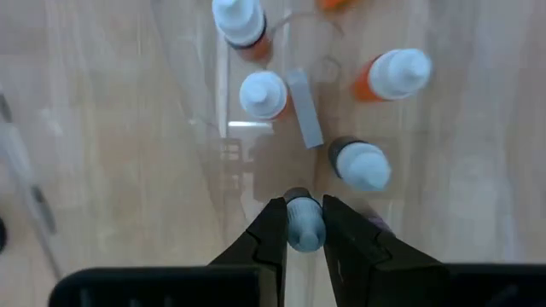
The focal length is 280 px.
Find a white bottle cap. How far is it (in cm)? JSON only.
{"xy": [240, 20], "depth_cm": 9.0}
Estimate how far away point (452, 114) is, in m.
0.126
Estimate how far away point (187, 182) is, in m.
0.139
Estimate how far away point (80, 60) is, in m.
0.134
